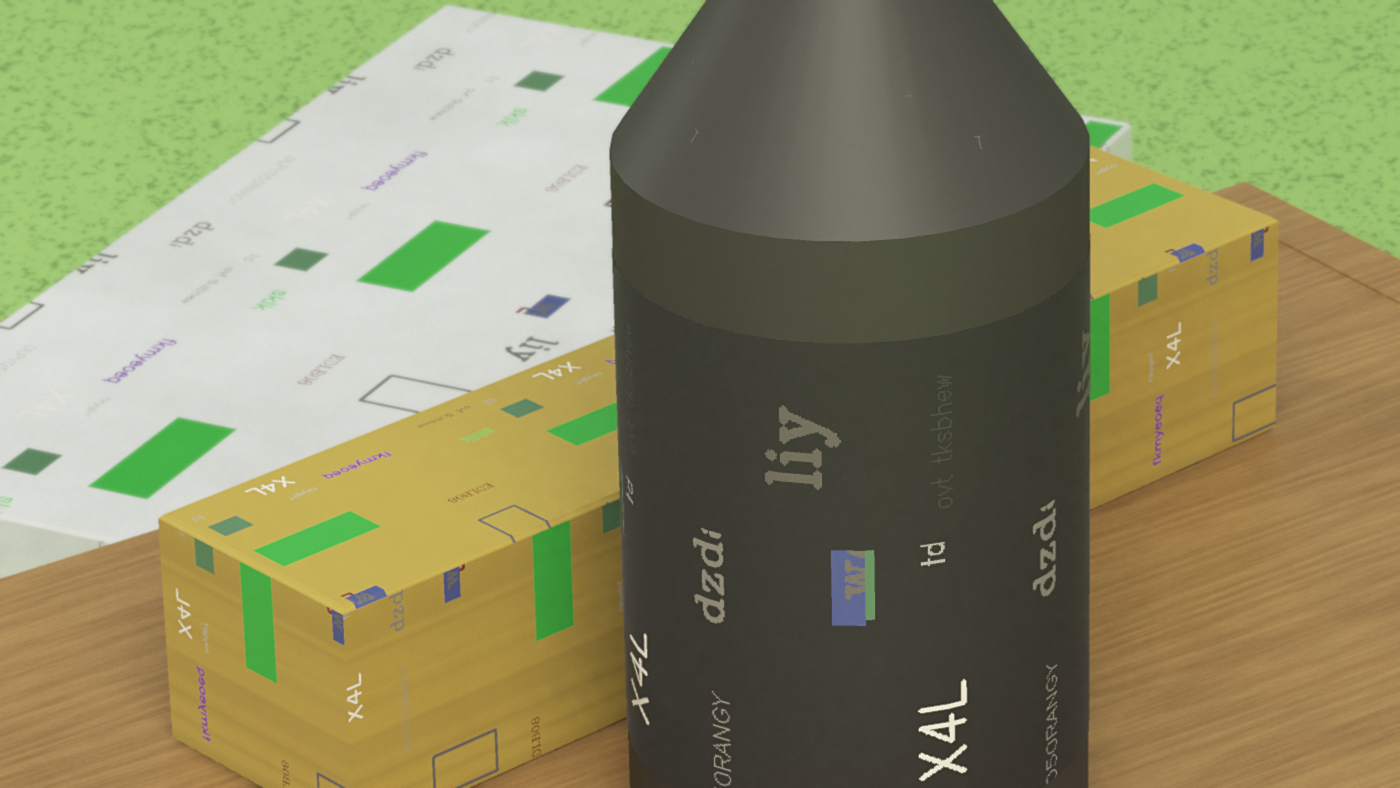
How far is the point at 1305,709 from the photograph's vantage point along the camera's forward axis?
3.134ft

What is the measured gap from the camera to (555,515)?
935 millimetres

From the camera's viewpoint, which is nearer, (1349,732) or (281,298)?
(1349,732)

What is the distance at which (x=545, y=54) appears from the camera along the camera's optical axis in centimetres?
156.3

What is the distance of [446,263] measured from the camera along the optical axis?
1.454 m

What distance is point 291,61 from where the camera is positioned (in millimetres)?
1705

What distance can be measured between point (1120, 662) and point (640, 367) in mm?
121

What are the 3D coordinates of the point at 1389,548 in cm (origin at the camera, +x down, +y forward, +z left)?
(2.4, 100.2, -10.7)

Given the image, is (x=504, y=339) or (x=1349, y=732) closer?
(x=1349, y=732)

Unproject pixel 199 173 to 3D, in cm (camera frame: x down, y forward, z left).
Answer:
(-5.6, 163.9, 12.8)

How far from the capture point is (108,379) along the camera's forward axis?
1402mm

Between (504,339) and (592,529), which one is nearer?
(592,529)

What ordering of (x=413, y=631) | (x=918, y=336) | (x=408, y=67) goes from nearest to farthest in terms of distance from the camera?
(x=918, y=336)
(x=413, y=631)
(x=408, y=67)

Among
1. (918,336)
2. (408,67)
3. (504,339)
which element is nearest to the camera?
(918,336)

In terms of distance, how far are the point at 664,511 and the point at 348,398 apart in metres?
0.508

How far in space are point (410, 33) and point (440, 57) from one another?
0.058ft

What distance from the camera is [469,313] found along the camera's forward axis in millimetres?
1429

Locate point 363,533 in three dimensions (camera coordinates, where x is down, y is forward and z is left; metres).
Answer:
(0.020, 0.931, 0.049)

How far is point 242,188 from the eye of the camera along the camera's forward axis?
1494 mm

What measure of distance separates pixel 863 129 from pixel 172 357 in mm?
571

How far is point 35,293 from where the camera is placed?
157.5cm

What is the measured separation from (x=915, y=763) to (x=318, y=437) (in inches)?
19.58

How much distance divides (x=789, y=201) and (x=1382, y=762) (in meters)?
0.144
